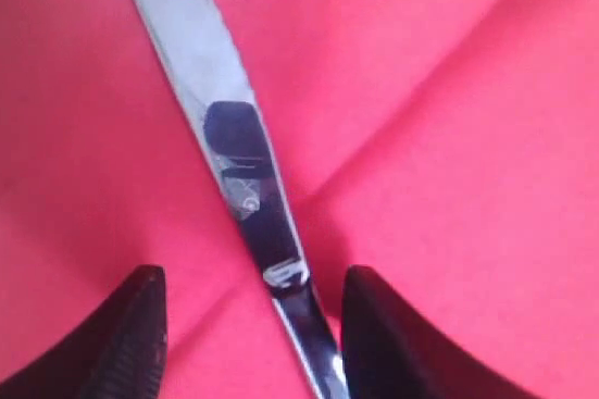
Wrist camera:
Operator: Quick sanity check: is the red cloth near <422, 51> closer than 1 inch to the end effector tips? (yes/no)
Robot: no
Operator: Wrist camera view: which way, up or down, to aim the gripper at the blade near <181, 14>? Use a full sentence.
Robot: In the camera picture, the jaws need to travel toward the blade near <181, 14> by going up.
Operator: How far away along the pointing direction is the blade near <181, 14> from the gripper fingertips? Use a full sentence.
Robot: The gripper's remaining advance to be level with the blade near <181, 14> is 1.0 inches.
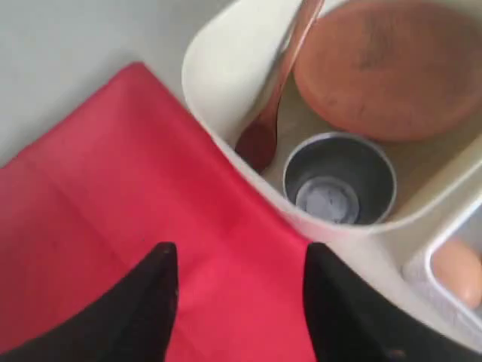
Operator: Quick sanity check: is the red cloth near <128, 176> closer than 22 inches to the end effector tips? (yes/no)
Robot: yes
